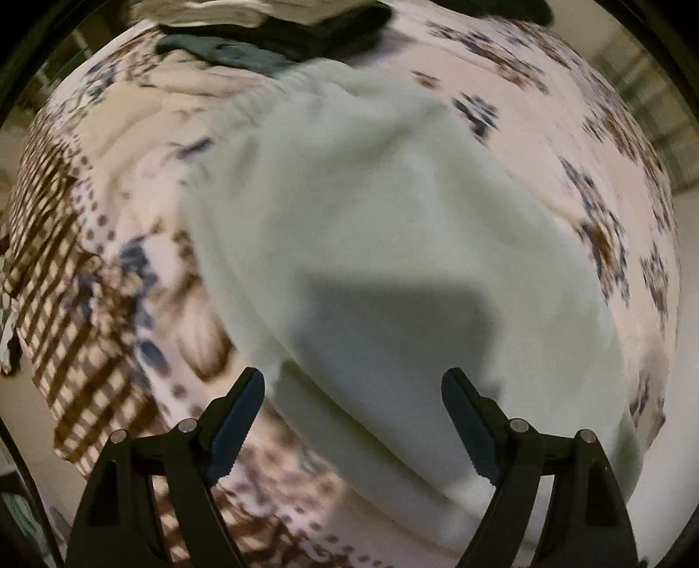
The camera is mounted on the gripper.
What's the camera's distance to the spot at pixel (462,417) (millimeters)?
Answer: 87
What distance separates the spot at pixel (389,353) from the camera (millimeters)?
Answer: 171
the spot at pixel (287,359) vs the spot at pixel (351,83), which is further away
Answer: spot at pixel (351,83)
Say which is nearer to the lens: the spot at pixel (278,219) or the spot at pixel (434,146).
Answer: spot at pixel (278,219)
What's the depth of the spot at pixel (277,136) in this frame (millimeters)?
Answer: 189
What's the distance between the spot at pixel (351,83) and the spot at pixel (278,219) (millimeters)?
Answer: 181
